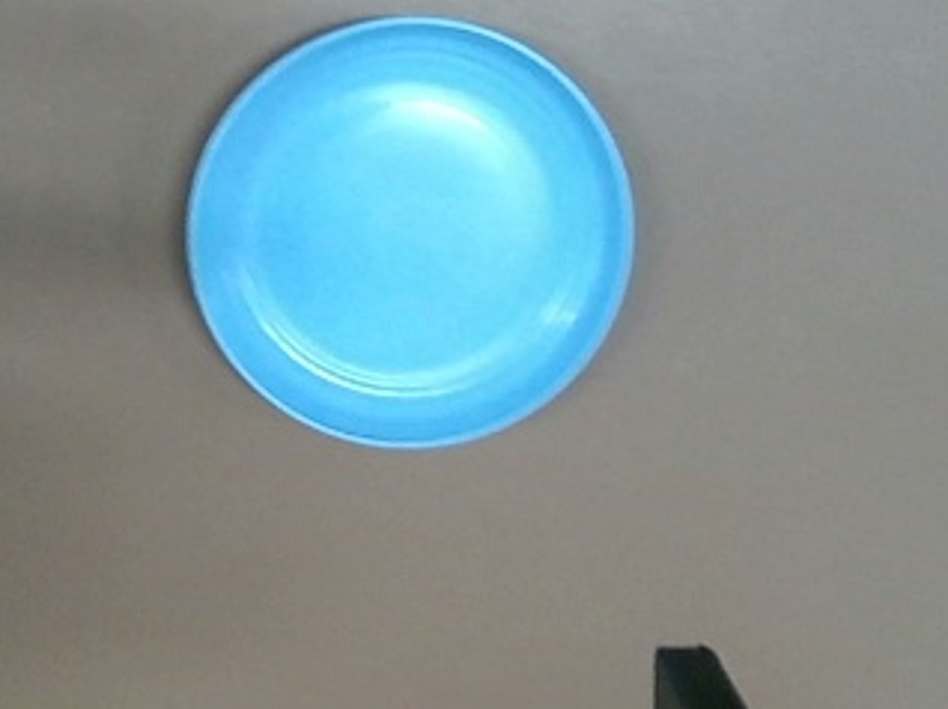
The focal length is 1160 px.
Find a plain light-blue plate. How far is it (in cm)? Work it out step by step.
Location: (406, 212)
Edge pixels: (189, 232), (633, 232)
Size in pixels = 633 - 189 = 444 px
Real size ≈ 20.1 cm
Depth = focal length * real size / size in pixels = 1160 * 20.1 / 444 = 52.5 cm
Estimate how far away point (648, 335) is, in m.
0.56
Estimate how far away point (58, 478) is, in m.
0.56
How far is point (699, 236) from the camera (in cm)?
54.8
